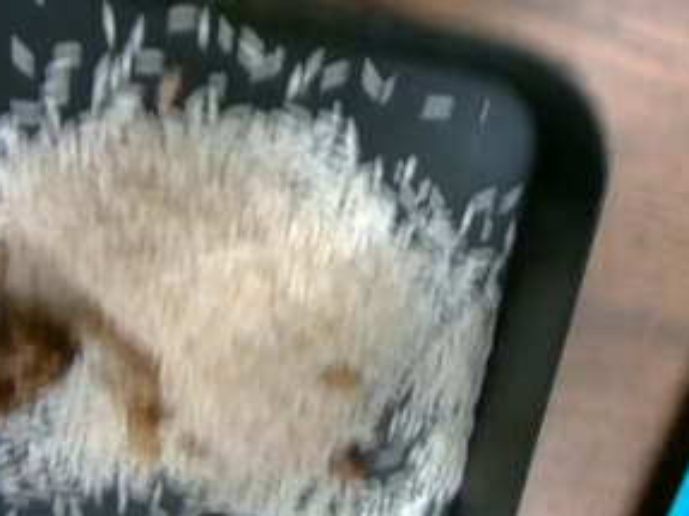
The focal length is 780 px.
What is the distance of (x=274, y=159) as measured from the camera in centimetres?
19.7

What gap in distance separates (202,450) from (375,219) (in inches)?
3.11

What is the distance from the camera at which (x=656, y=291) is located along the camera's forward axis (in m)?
0.199

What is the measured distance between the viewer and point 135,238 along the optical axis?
20.4cm

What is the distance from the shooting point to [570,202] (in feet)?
0.605

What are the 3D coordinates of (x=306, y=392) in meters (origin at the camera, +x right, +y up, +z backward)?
(-0.009, -0.036, -0.212)

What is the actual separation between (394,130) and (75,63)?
0.074 m

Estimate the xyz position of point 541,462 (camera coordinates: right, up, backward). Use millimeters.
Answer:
(56, -59, -217)

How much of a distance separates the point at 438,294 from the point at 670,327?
0.065 m

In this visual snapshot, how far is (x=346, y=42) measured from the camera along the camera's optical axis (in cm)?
19.1

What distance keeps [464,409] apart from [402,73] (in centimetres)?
9.0

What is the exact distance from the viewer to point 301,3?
19.1 centimetres

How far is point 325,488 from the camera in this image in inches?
8.70

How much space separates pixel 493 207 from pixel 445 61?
3.8 cm

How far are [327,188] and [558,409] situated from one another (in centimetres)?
8.8

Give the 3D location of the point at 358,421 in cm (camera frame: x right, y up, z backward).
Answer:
(0.5, -4.4, -21.4)

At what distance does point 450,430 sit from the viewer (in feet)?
0.700

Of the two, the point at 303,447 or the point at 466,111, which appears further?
the point at 303,447

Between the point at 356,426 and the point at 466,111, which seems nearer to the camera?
the point at 466,111

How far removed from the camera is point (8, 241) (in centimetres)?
20.9

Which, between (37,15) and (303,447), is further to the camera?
(303,447)
